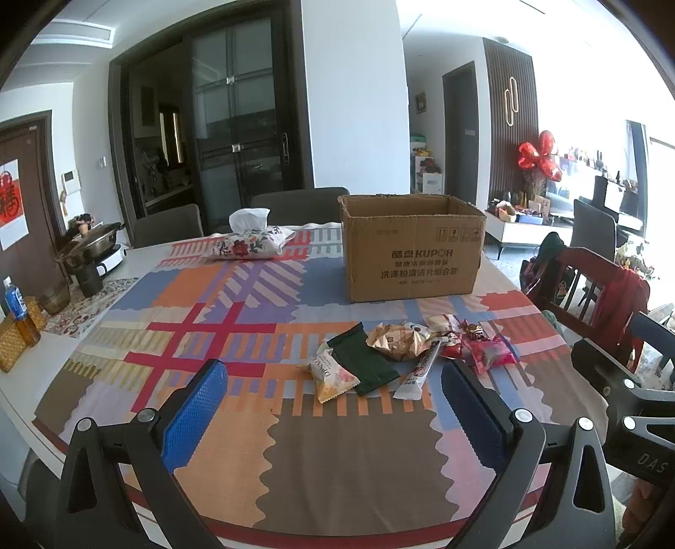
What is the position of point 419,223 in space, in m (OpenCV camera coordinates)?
(0.125, -0.094, 0.360)

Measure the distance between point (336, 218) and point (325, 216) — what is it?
0.124ft

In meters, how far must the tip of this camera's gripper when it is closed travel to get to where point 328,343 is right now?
0.203

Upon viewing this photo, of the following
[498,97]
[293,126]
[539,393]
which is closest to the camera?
[539,393]

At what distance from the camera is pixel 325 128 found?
1324 mm

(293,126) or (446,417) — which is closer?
(446,417)

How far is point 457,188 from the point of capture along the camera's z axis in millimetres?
3092

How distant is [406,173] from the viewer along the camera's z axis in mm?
1472

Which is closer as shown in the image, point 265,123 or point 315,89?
point 315,89

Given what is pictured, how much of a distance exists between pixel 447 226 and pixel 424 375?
22.4 centimetres

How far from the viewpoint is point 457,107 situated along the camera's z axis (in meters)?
2.518

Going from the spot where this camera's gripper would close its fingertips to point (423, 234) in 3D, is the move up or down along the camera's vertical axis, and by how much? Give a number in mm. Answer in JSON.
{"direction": "up", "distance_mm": 114}

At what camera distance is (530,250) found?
2.146 metres

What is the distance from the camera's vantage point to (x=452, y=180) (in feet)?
10.474

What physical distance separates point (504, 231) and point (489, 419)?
2.517 metres

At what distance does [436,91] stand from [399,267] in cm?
400.0

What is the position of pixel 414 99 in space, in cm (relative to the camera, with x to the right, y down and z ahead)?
(145.5, -341.9, 366.4)

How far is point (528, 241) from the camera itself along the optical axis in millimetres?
2034

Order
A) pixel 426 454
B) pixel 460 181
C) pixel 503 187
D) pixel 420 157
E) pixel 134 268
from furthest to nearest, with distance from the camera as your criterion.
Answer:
pixel 420 157 > pixel 460 181 > pixel 503 187 > pixel 134 268 > pixel 426 454

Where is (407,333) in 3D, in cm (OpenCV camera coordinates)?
(9.0, 5.7, 30.6)

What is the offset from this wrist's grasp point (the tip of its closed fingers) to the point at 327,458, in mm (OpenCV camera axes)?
(-7, 132, 83)

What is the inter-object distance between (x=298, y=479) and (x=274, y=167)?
1.688 meters

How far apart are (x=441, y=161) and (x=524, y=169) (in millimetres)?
1503

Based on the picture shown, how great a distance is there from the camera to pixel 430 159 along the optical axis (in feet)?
11.348

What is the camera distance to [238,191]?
63.70 inches

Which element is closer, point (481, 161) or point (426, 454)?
point (426, 454)

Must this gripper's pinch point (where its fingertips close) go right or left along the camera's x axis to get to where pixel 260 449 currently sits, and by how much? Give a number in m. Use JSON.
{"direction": "left", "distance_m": 0.076}
